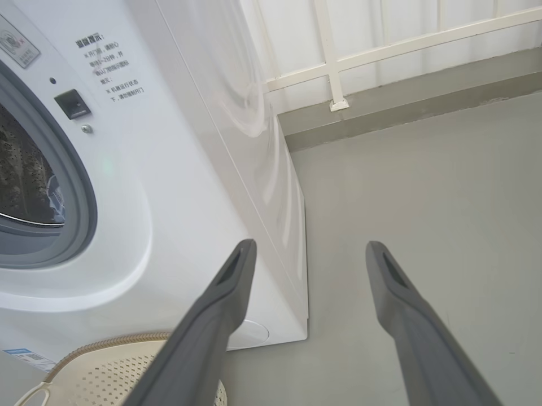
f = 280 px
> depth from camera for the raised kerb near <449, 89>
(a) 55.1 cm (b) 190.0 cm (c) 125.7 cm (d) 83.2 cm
d
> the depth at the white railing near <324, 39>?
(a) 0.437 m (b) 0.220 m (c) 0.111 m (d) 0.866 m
d
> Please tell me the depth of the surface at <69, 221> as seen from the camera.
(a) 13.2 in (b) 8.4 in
a
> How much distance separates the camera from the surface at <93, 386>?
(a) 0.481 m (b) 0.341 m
a
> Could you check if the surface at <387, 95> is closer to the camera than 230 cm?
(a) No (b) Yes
b
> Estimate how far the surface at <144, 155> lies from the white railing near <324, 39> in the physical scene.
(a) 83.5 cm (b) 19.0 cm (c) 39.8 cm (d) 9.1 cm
a
